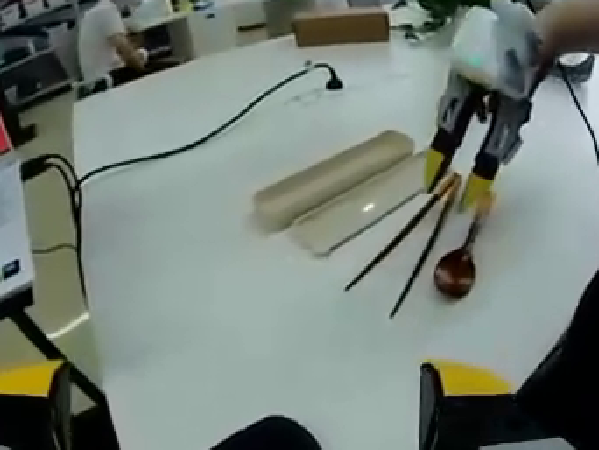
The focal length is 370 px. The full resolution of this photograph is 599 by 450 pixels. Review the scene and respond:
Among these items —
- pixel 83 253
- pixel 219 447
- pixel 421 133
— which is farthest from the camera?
pixel 421 133

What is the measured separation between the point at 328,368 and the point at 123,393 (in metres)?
0.17

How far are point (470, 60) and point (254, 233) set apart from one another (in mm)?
283

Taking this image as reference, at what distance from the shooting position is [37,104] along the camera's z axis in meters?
3.98

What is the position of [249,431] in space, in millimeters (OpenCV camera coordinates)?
(-30, 140, 221)

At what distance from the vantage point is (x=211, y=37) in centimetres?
271.6

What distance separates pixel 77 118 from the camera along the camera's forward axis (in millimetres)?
833

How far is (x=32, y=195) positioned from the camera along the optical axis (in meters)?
2.17

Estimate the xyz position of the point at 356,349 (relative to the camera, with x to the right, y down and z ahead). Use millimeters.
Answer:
(48, 101, 289)

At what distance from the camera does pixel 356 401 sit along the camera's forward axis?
0.831 ft

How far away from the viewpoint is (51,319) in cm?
132.8

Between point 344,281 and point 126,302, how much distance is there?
0.22 m

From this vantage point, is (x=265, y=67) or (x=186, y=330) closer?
(x=186, y=330)

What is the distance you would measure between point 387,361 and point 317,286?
4.00 inches

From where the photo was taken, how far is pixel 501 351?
0.26 m

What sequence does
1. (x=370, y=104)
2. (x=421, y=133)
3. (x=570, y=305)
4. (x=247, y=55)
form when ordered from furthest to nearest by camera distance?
1. (x=247, y=55)
2. (x=370, y=104)
3. (x=421, y=133)
4. (x=570, y=305)

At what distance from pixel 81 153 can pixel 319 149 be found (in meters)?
0.48

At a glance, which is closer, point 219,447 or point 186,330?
point 219,447

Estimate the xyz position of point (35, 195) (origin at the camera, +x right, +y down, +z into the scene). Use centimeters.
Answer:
(-187.7, -18.5, 216.5)

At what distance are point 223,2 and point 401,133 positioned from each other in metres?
2.88

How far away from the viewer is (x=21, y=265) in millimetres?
233

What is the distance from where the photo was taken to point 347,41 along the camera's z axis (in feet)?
3.40

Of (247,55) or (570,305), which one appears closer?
(570,305)
